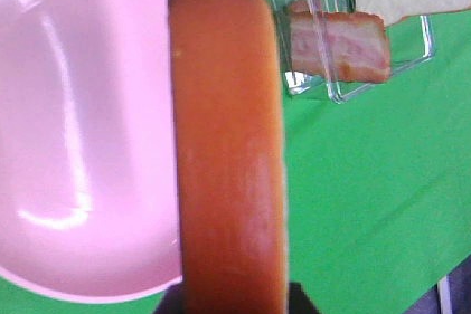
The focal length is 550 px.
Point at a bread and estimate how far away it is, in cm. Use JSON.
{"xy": [225, 57], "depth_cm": 8.8}
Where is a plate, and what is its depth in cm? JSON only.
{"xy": [31, 74], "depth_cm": 27.6}
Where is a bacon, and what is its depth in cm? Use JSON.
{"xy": [359, 46], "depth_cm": 33.8}
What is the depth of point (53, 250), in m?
0.278
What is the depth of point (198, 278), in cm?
9.0
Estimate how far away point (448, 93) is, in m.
0.563
